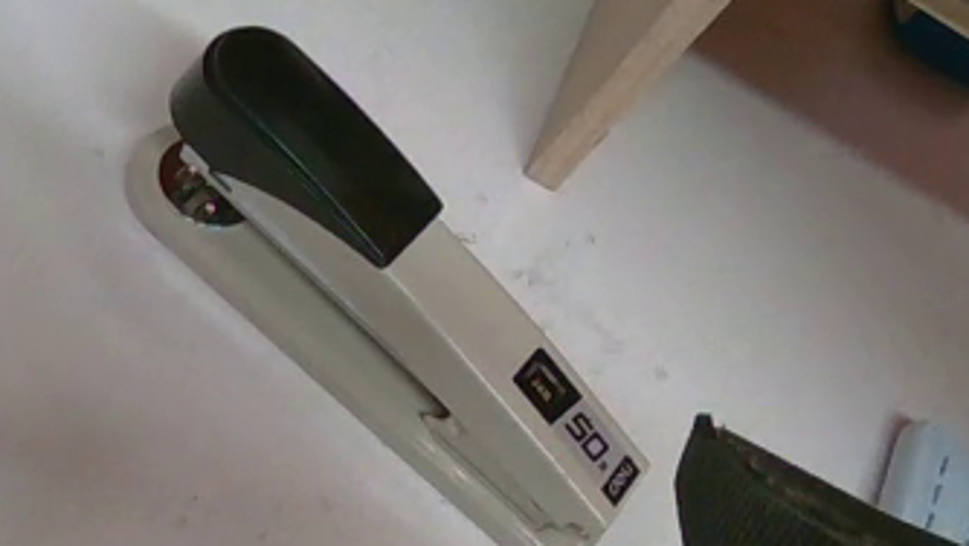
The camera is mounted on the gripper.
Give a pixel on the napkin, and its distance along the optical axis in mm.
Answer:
No napkin in view.
